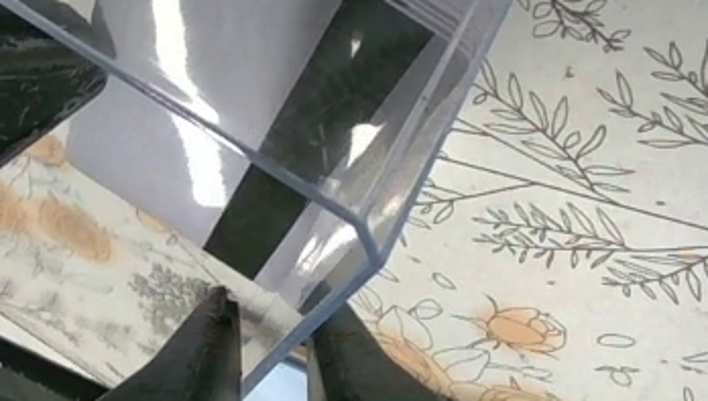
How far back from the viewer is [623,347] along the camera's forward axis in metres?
0.200

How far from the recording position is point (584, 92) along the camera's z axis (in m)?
0.152

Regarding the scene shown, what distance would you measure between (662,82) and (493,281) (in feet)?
0.231

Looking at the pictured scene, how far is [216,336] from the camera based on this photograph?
4.62 inches

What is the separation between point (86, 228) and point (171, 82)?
0.139 meters

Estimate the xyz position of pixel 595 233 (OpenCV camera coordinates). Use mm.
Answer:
(47, 6, 177)

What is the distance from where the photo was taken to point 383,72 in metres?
0.129

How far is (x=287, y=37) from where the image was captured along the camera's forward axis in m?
0.131

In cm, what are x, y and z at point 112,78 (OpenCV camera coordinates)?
(-4.4, -2.2, 15.6)

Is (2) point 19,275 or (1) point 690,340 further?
(2) point 19,275

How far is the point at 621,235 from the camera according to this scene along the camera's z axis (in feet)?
0.571

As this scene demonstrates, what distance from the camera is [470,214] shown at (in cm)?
18.8

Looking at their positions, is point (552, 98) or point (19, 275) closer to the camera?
point (552, 98)

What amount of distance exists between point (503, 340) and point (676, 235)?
6.0 cm

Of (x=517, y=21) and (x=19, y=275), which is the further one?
(x=19, y=275)

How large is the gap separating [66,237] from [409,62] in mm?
184

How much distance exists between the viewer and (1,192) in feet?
0.904

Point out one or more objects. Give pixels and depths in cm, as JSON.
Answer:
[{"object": "box", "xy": [426, 102], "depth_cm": 12.9}]
